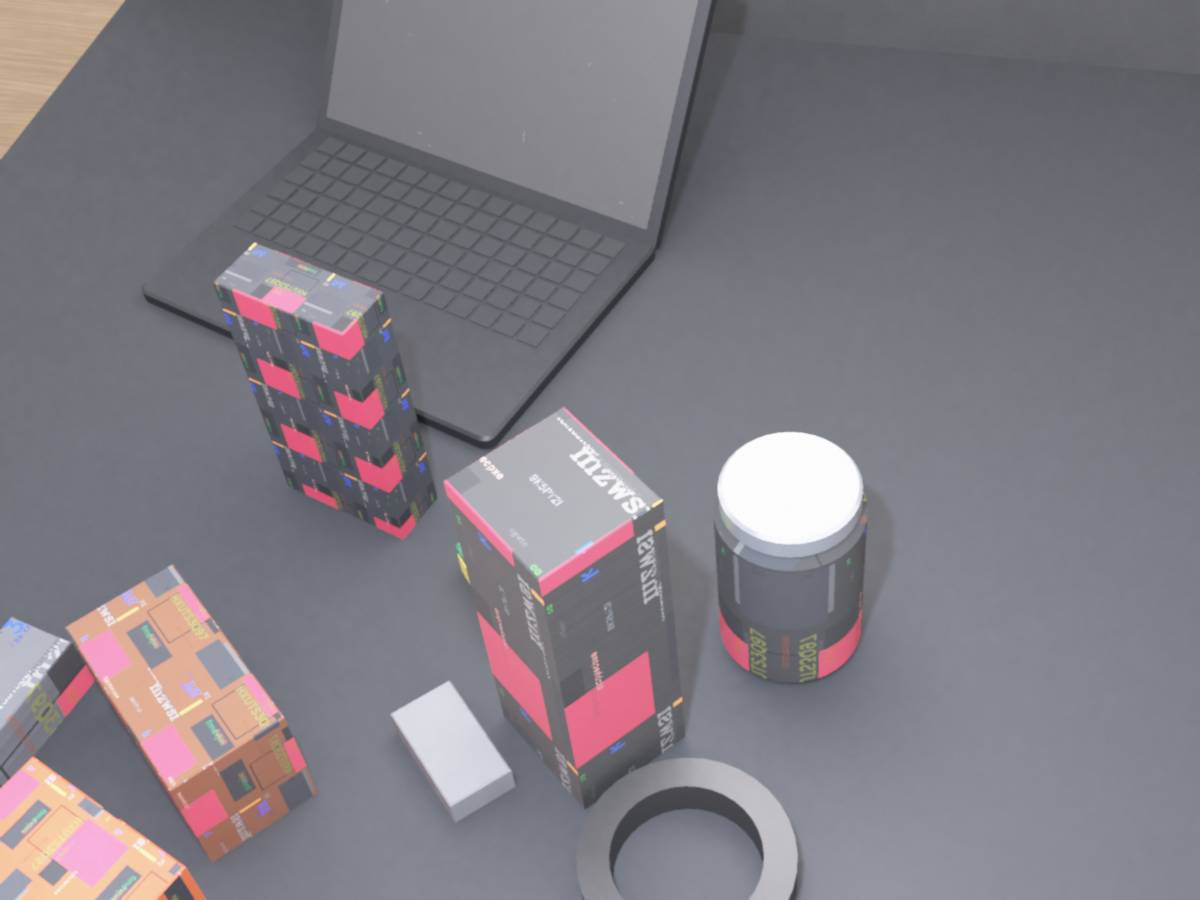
Input: How much farther than the box at <329, 386> is the laptop at <475, 185> from the camera (centimetres)? Tell me briefly.
Output: 27.7 centimeters behind.
Input: How far is the point at <587, 273> from me, looking through this camera (centimetres)? Tell me briefly.
Output: About 108.2 centimeters from the camera.
Input: What's the distance to the point at <286, 366> from the camera position (centimetres)? Tell me briefly.
Output: 88.7 centimeters from the camera.
